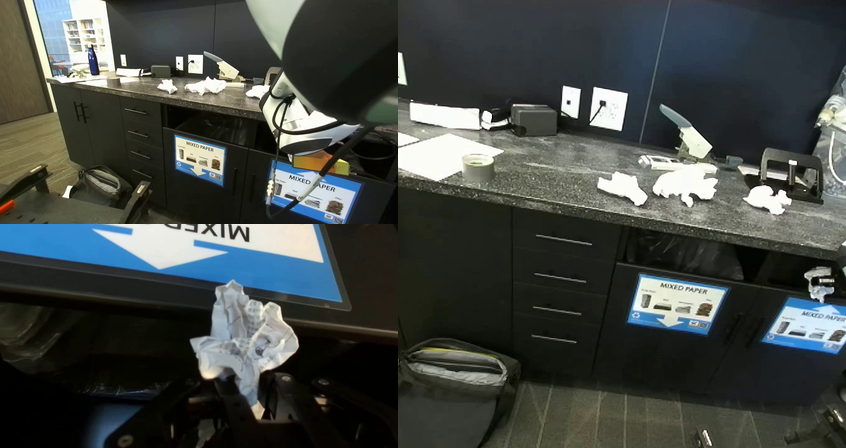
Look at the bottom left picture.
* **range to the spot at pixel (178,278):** 15.9 centimeters.
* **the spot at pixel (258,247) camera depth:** 18.7 centimeters.
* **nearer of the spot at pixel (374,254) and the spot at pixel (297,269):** The spot at pixel (297,269).
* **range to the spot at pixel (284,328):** 14.0 centimeters.
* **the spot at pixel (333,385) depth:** 11.7 centimeters.
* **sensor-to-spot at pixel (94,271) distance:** 15.0 centimeters.
